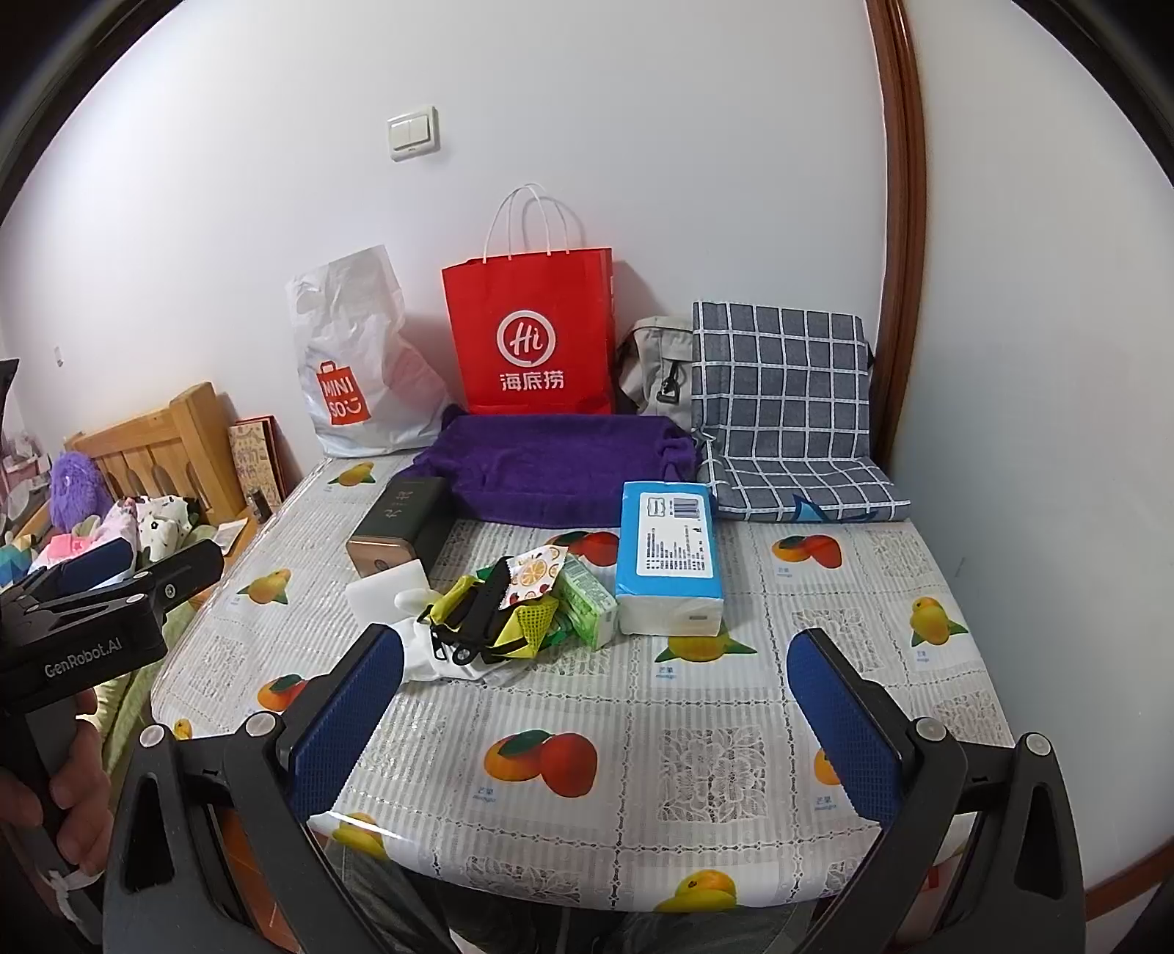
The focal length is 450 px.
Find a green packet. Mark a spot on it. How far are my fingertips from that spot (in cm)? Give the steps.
Where the fingertips would meet: at (600, 624), depth ~ 12.9 cm
Green packet: at (588, 602), depth ~ 35.3 cm
Forward = object depth - fingertip depth = 35.3 - 12.9 = 22.4 cm
Right of the fingertips ~ -0.8 cm
Down from the fingertips ~ 4.5 cm
Distance = sqrt(forward**2 + right**2 + down**2) = sqrt(22.4**2 + (-0.8)**2 + 4.5**2) = 22.9 cm
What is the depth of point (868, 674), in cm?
32.2
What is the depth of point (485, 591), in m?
0.40
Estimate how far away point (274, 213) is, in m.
0.58
